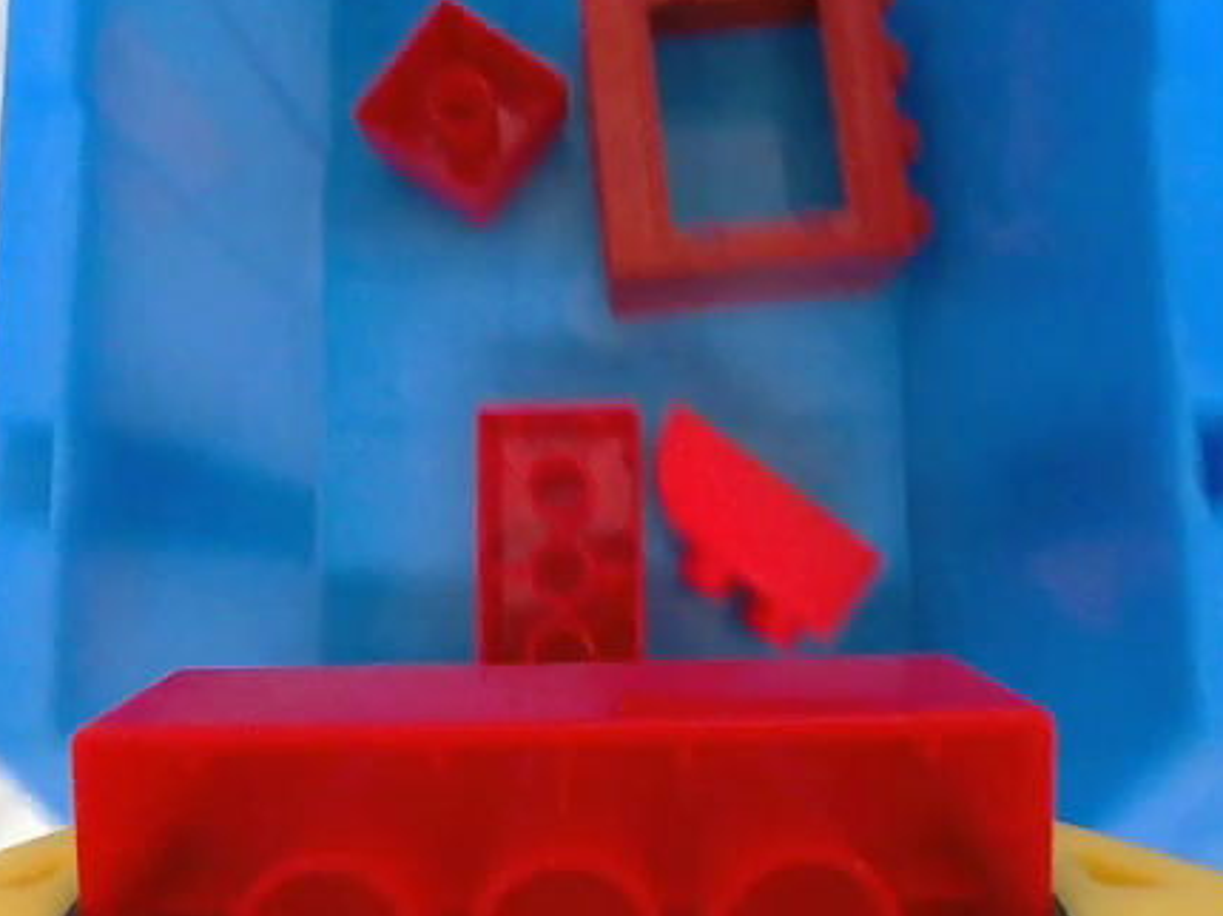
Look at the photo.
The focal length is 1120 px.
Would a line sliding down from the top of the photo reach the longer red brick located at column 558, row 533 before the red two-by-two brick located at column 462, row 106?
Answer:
no
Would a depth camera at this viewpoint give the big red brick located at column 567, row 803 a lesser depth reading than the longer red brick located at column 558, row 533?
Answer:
yes
